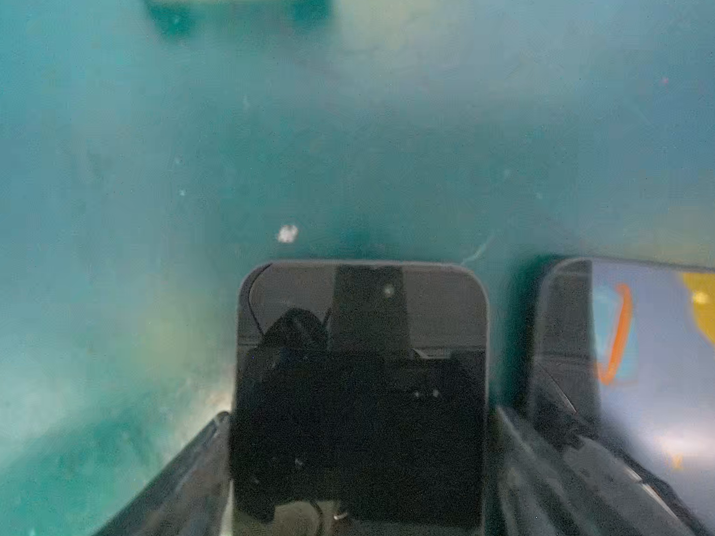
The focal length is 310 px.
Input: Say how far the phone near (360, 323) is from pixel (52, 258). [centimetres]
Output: Around 10.1 centimetres
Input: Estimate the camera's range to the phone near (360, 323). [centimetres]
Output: Around 8.5 centimetres
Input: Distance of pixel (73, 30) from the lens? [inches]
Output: Around 3.8 inches
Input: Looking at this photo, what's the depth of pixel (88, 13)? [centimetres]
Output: Around 9.5 centimetres
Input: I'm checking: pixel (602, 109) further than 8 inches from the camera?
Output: No
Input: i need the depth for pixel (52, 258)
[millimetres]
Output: Around 100 millimetres
